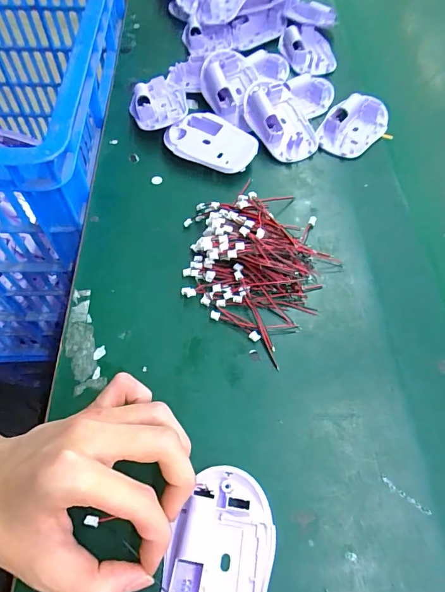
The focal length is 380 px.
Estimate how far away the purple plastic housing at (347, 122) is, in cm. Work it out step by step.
Endpoints: (323, 150), (381, 101)
Actual span ≈ 8.1 cm
Span in the image = √((381 - 323)² + (150 - 101)²) = 76 px
Distance from the camera = focal length × actual span / span in the image = 380 × 8.1 / 76 = 40.5 cm
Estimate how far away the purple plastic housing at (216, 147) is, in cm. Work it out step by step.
Endpoints: (168, 127), (254, 158)
Actual span ≈ 9.3 cm
Span in the image = √((254 - 168)² + (158 - 127)²) = 91 px
Distance from the camera = focal length × actual span / span in the image = 380 × 9.3 / 91 = 38.8 cm
